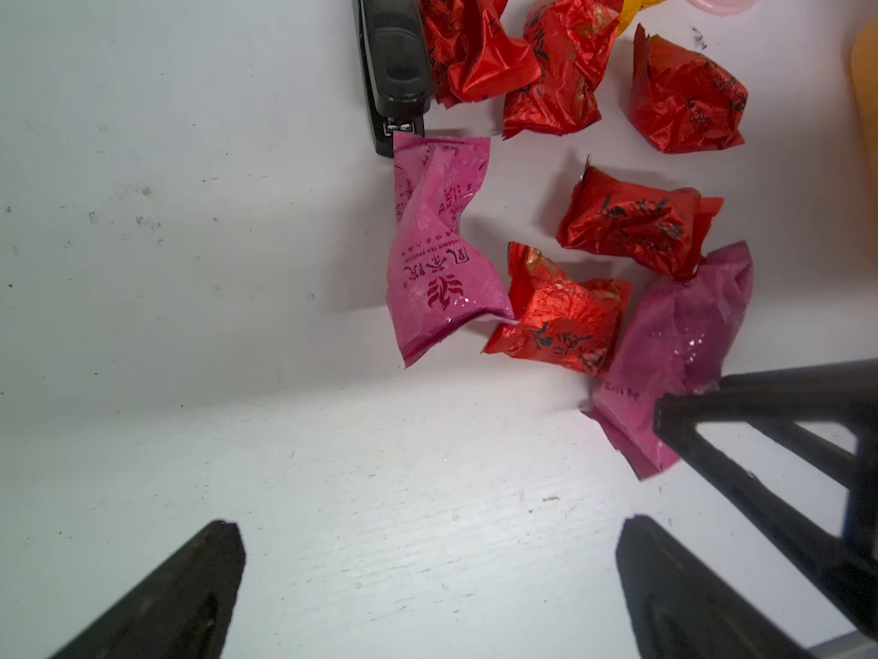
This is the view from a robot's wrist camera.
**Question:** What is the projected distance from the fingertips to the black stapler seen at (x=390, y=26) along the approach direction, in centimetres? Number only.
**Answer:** 17.1

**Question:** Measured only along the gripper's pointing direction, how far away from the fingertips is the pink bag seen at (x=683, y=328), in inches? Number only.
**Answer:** 4.3

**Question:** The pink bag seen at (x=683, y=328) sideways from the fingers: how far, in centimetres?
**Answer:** right by 12.3

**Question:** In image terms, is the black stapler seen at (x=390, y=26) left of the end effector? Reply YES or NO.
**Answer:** YES.

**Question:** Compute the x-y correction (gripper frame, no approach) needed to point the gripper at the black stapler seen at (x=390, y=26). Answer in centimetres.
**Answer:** left by 2.2 and up by 11.6

